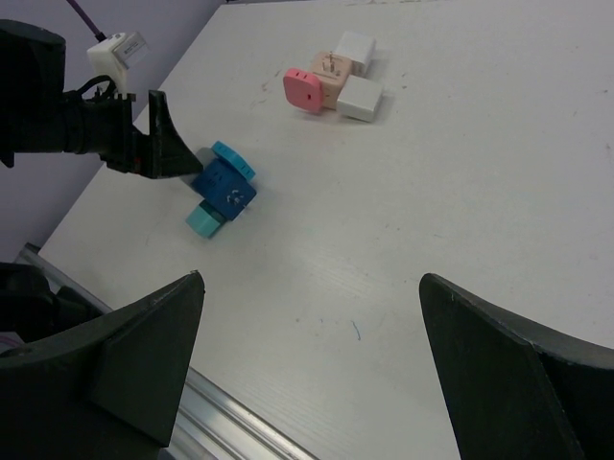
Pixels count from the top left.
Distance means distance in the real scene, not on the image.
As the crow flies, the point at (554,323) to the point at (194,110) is 69 centimeters.
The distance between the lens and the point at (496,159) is 45 centimeters.
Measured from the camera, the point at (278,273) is 50 centimeters away.
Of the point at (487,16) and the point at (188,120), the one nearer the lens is the point at (487,16).
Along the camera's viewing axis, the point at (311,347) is 44 centimeters out.
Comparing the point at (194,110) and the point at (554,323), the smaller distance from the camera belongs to the point at (554,323).
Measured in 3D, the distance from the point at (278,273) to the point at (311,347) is 11 centimeters.
